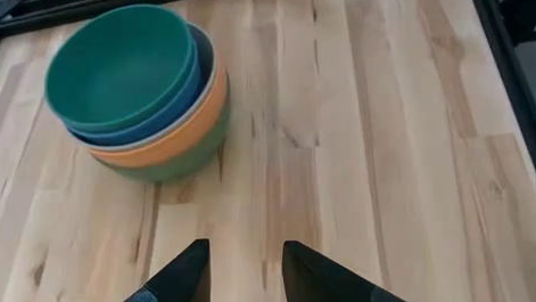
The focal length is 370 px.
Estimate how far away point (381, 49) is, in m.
0.432
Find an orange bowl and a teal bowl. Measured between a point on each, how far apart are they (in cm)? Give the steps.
Orange bowl: pixel (148, 155), depth: about 33.7 cm
Teal bowl: pixel (120, 67), depth: about 39.6 cm
Gap in the image plane: about 10.9 cm
Depth gap = 39.6 - 33.7 = 5.9 cm
Straight-line distance = sqrt(gap in the image plane^2 + depth gap^2) = sqrt(10.9^2 + 5.9^2) = 12.4 cm
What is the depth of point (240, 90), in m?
0.459
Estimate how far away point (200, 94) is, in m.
0.336
